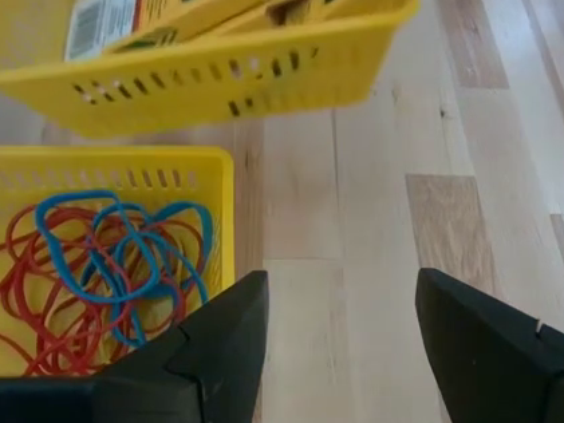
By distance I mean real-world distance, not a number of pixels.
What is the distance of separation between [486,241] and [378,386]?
10.8 centimetres

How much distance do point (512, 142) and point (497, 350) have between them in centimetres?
25.6

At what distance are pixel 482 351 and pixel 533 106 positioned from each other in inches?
11.27

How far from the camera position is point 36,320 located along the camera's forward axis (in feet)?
0.69

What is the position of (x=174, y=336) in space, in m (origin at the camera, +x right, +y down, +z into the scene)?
(-0.017, 0.020, 0.070)

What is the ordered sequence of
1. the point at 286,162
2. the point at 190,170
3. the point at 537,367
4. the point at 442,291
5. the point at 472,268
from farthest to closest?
the point at 286,162, the point at 472,268, the point at 190,170, the point at 442,291, the point at 537,367

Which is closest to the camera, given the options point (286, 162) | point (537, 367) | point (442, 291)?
point (537, 367)

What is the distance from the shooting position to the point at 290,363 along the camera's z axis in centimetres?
21.5

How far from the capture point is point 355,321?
225 mm

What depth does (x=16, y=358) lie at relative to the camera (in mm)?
208

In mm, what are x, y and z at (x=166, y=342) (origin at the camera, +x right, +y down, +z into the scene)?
(-18, 20, 68)

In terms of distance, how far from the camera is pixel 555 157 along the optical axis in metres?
0.28

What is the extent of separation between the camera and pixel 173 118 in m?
0.21

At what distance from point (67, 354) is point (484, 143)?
270 millimetres

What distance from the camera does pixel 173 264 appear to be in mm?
224

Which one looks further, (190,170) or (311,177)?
(311,177)

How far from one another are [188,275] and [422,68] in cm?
21.8

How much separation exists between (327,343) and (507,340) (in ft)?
0.53

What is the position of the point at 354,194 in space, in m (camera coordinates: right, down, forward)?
(0.044, -0.010, 0.259)

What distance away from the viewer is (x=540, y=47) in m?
0.33

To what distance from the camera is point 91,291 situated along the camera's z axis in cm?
21.3

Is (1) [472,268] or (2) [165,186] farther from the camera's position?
(1) [472,268]

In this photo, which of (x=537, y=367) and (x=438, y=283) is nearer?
(x=537, y=367)
